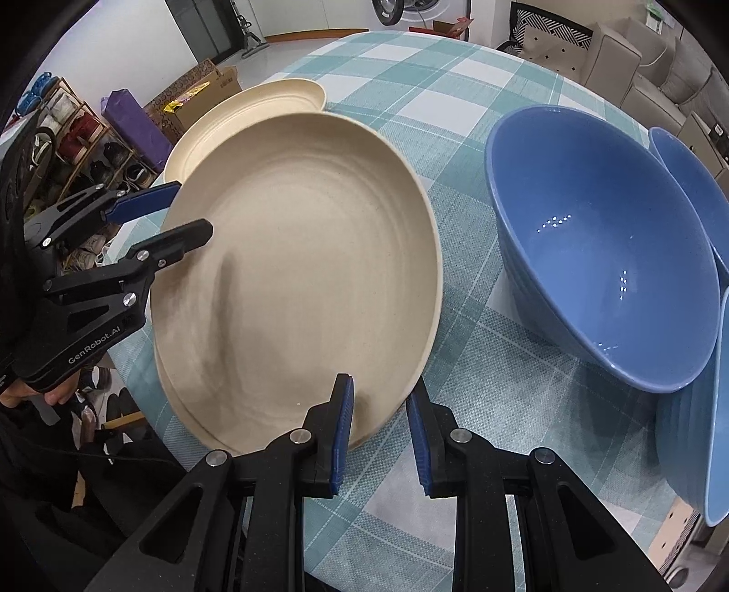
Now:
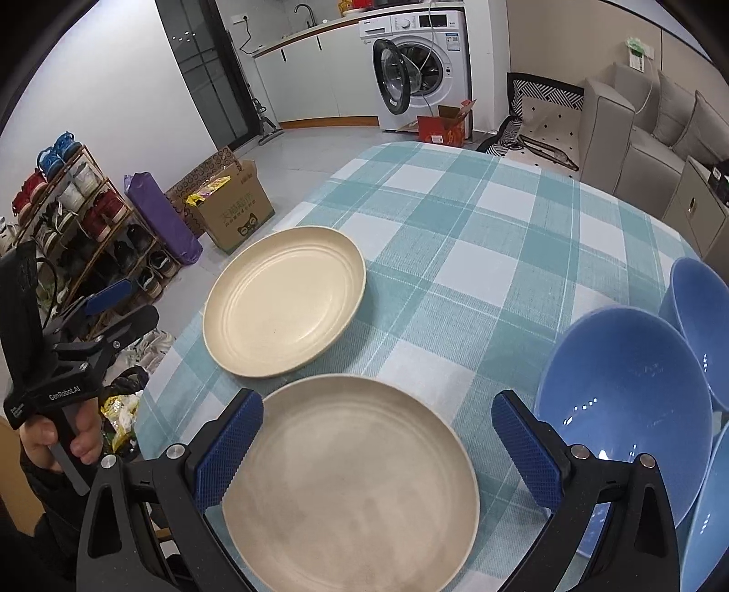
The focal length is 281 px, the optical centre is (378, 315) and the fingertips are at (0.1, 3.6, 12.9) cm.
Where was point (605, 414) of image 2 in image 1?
[582, 235]
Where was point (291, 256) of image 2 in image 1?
[258, 106]
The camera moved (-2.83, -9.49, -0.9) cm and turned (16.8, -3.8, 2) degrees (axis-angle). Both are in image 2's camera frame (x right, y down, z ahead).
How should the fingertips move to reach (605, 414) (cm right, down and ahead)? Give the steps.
In image 1: (582, 235)
Lens distortion: too large to triangulate
Estimated depth ≈ 16.4 cm
Right of the camera ≈ 18.9 cm
Down from the camera ≈ 8.3 cm
Offset = (right, down, depth) − fingertips = (18.9, 8.3, 16.4) − (0.1, 3.6, 12.9) = (18.8, 4.7, 3.5) cm
Would the fingertips close on that exact spot? no
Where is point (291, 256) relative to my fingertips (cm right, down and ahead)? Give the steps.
In image 1: (258, 106)
Lens distortion: too large to triangulate
Estimated depth ≈ 33.2 cm
Right of the camera ≈ -10.7 cm
Down from the camera ≈ -7.4 cm
Offset = (right, down, depth) − fingertips = (-10.7, -7.4, 33.2) − (0.1, 3.6, 12.9) = (-10.8, -11.0, 20.3) cm
Would the fingertips close on that exact spot? no
